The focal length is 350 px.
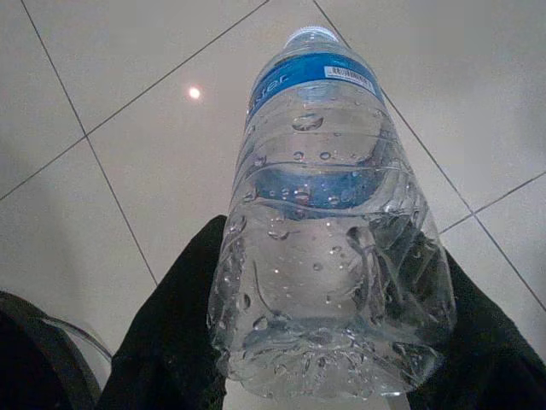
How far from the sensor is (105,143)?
0.748 m

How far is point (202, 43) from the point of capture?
71.6 cm

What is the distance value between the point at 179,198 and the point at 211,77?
254 mm

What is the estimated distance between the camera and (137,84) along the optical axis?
74.6 cm

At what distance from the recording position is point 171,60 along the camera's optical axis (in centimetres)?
73.2

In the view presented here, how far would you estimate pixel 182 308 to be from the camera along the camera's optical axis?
66 mm

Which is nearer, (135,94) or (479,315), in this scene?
(479,315)

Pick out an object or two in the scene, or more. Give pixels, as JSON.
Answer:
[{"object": "clear plastic water bottle", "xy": [328, 231]}]

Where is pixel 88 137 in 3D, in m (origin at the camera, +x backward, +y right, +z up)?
(-0.762, -0.413, 0.145)

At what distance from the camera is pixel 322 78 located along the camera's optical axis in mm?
124

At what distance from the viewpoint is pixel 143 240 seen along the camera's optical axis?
70.1 cm

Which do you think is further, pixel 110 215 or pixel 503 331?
pixel 110 215

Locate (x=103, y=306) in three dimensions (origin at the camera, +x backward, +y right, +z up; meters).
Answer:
(-0.705, -0.351, -0.210)

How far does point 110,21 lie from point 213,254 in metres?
0.910

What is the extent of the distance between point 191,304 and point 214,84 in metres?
0.693

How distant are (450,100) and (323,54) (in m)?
0.554

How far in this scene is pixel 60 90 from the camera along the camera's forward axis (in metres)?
0.803

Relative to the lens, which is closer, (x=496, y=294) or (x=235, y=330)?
(x=235, y=330)
